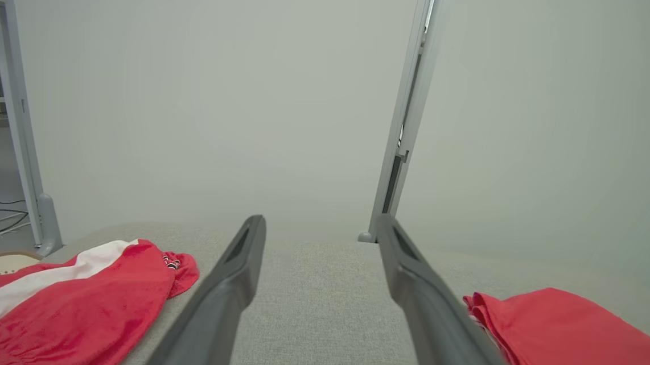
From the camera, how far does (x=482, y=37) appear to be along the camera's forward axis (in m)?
0.68

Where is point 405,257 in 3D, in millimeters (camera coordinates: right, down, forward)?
(23, 22, 80)

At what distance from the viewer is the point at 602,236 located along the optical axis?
2.697ft

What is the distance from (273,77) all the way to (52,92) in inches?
22.35

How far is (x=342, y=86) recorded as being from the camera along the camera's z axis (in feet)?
2.34

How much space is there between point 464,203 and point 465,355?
832 millimetres

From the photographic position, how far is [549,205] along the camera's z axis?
79.6cm

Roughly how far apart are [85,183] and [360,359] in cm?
88.9

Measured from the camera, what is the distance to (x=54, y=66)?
677 millimetres

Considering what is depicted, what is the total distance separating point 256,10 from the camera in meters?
0.66

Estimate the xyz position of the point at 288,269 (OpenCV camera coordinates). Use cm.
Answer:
(-5.0, 11.9, 37.4)

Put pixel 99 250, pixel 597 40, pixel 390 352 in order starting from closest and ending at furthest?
pixel 390 352 → pixel 99 250 → pixel 597 40

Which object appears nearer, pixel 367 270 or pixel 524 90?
pixel 367 270

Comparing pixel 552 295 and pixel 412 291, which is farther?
pixel 552 295

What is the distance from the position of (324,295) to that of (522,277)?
357mm

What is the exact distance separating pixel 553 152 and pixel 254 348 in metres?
0.89

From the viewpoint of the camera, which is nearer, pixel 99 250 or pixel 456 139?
pixel 99 250

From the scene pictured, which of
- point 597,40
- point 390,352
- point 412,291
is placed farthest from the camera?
point 597,40

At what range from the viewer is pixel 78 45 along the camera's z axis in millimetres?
667

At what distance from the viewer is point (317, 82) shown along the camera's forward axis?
2.326 feet

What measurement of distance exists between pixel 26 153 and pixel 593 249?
1.71 meters

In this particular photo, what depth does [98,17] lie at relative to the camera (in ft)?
2.14

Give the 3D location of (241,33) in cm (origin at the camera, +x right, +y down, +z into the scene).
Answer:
(-19.7, -35.1, 67.4)
